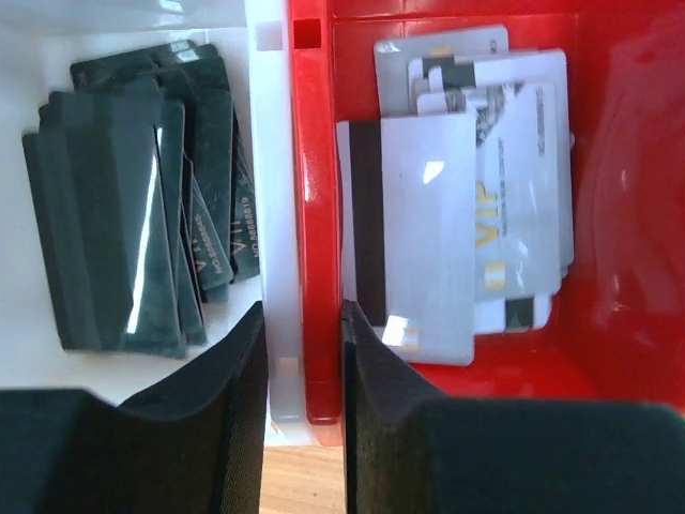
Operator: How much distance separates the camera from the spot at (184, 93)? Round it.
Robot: 18 cm.
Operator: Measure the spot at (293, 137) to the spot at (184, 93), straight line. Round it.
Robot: About 8 cm.
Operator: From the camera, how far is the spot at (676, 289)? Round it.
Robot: I'd estimate 15 cm.
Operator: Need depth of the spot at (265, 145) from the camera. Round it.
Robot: The depth is 12 cm.
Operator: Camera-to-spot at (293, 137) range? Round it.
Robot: Depth: 12 cm.
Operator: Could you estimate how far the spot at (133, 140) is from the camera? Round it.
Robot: Approximately 17 cm.
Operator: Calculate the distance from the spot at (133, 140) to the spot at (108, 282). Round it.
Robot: 6 cm or so.
